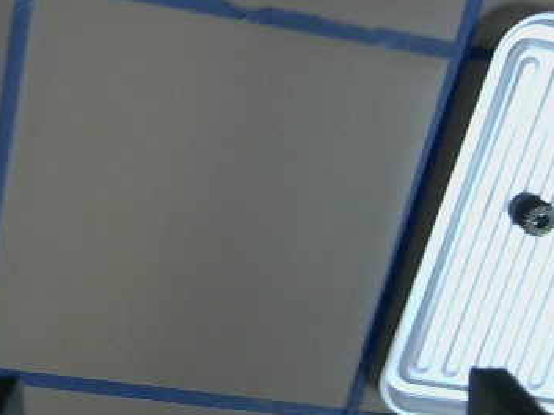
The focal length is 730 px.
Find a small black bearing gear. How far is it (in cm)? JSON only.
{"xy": [531, 211], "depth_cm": 42.7}
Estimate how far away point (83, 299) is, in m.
0.432
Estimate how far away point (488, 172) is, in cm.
42.9
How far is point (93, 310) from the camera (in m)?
0.434
